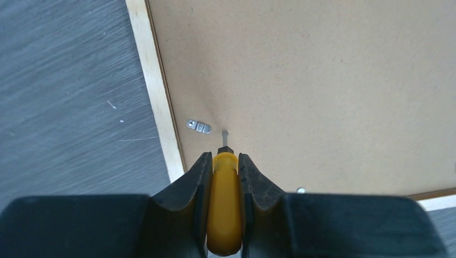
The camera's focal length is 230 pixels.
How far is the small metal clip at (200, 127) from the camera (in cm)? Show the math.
Real size ≈ 2.4 cm
Edge pixels: (186, 122), (210, 131)
Size in the image = √((210 − 186)² + (131 − 122)²) = 26 px
Depth = focal length × real size / size in the image = 230 × 2.4 / 26 = 21.2 cm
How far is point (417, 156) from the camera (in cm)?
23.6
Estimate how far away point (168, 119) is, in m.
0.206
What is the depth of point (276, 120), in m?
0.220
